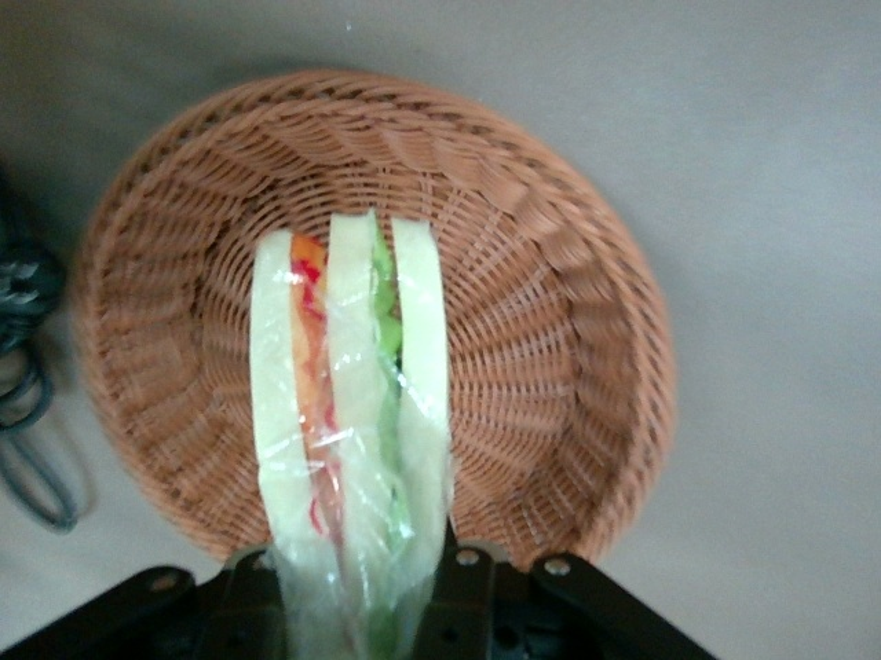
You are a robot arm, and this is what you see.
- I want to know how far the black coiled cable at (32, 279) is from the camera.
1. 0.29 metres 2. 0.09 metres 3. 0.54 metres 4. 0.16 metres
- 1. 0.29 metres
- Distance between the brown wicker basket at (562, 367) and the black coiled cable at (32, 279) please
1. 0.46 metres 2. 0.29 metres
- 2. 0.29 metres
